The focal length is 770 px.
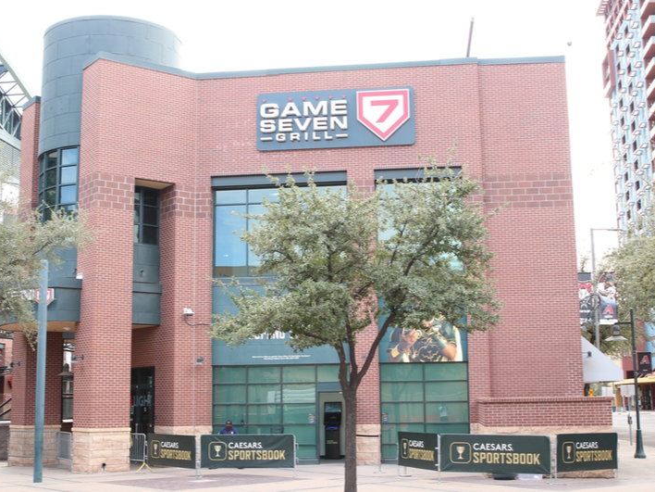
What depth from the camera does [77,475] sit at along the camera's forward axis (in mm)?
21862

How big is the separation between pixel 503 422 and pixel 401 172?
8506 mm

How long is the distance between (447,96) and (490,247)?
5183 millimetres

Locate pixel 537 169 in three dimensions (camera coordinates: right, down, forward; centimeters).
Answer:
(675, -247, 2475)

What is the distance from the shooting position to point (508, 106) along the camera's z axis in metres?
25.3

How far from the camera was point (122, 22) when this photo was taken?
2694cm

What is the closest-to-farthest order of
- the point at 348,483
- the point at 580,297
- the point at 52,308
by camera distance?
the point at 348,483, the point at 52,308, the point at 580,297

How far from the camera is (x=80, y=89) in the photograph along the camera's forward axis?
26172 millimetres

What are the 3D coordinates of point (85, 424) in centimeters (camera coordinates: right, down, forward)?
(-716, 528, 2272)

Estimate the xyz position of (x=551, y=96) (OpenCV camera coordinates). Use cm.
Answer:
(733, -487, 2512)

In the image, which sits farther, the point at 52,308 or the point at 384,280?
the point at 52,308

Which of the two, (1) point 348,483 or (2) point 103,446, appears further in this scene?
(2) point 103,446

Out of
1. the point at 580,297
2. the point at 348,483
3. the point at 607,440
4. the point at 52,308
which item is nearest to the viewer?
the point at 348,483

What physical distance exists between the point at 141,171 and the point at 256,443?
31.5ft

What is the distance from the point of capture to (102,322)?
76.1 feet

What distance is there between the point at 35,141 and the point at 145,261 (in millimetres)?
6961

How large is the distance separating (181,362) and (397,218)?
10990mm

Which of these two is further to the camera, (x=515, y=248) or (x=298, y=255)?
(x=515, y=248)

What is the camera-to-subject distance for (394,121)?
2521 cm

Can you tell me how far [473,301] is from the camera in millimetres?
16052

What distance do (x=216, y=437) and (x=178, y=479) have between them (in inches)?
59.2

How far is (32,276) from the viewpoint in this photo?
62.2 ft

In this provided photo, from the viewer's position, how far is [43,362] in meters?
20.4
